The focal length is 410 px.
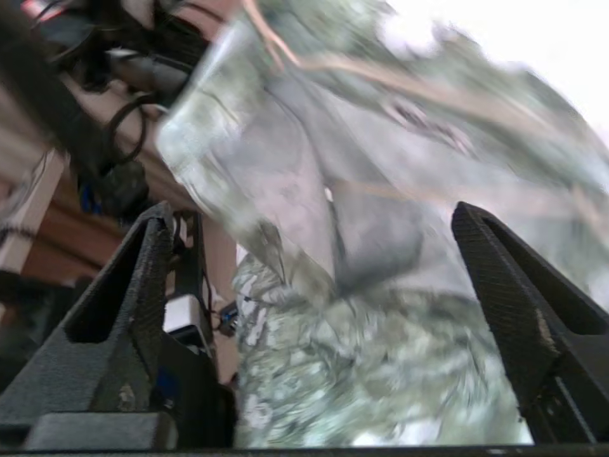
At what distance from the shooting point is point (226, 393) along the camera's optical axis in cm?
55.5

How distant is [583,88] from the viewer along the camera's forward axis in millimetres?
368

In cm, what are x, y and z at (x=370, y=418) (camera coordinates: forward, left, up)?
(34.6, -5.5, -16.1)

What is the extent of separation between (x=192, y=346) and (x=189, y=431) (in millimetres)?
122

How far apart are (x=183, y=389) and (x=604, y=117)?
50.1 cm

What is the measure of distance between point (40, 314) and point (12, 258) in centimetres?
88.2

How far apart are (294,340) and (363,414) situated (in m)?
0.122

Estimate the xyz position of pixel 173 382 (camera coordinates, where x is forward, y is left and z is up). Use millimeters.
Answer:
(470, 154, -180)

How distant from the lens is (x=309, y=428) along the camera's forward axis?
38.4 centimetres

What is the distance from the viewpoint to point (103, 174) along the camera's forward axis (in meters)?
0.553

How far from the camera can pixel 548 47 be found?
1.386 feet

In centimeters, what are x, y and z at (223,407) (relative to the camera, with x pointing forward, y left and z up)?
(53.6, 10.9, -23.9)

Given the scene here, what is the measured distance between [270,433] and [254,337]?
0.115 meters

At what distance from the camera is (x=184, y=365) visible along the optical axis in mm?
497

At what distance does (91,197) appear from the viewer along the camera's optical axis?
56.3 centimetres

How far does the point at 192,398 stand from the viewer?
19.19 inches

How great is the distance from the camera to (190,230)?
2.373 ft
